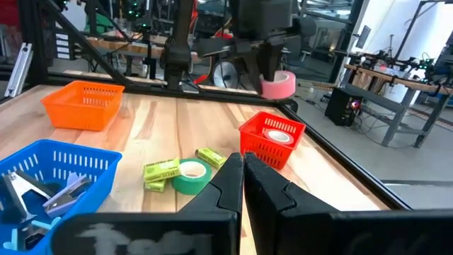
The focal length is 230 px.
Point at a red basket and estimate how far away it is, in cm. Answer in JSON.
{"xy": [272, 152], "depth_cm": 45.3}
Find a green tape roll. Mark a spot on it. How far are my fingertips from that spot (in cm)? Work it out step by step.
Where the fingertips would meet: pixel (247, 167), depth: about 10.9 cm
Green tape roll: pixel (189, 183), depth: about 33.9 cm
Ahead = object depth - fingertip depth = 33.9 - 10.9 = 23.0 cm
Right of the fingertips: about -6.3 cm
Down from the fingertips: about 6.3 cm
Distance = sqrt(ahead^2 + right^2 + down^2) = sqrt(23.0^2 + (-6.3)^2 + 6.3^2) = 24.7 cm
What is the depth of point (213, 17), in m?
3.490
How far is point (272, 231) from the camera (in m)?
0.067
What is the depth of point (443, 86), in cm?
263.8
